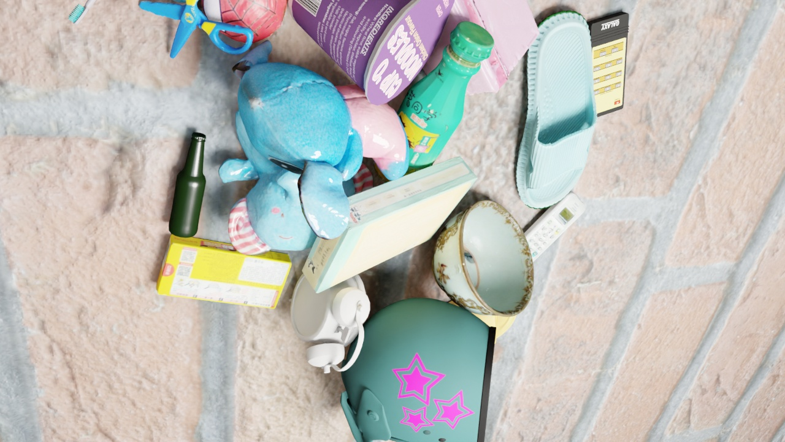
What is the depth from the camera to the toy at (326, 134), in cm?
57.1
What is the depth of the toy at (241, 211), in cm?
64.1
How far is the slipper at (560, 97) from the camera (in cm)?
74.5
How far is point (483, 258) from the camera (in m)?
0.737
